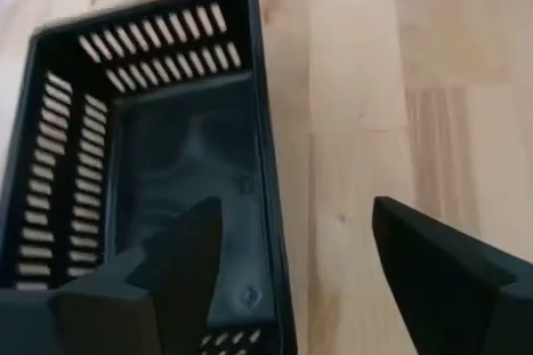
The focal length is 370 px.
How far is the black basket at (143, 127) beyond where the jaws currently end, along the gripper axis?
10.2 centimetres
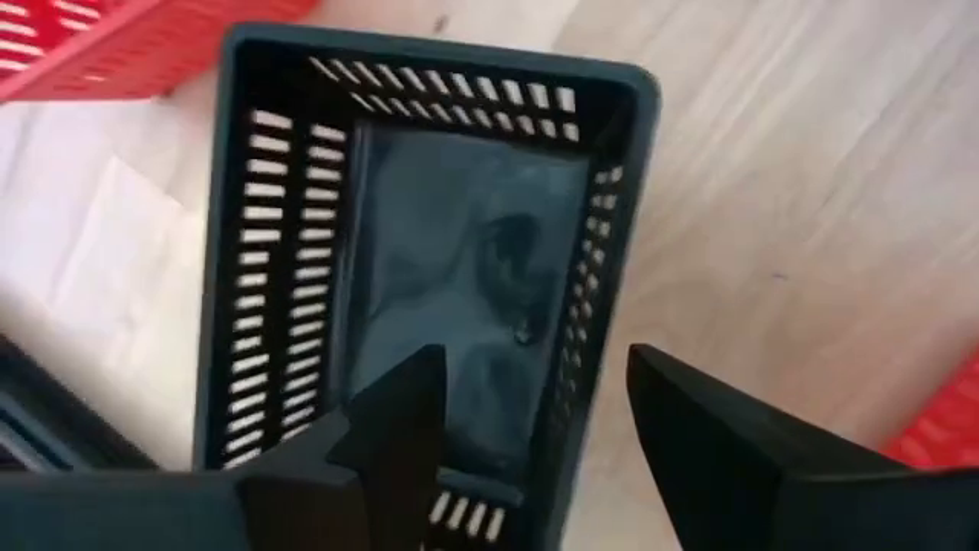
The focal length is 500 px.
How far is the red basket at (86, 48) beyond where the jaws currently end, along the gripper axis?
6.1 centimetres
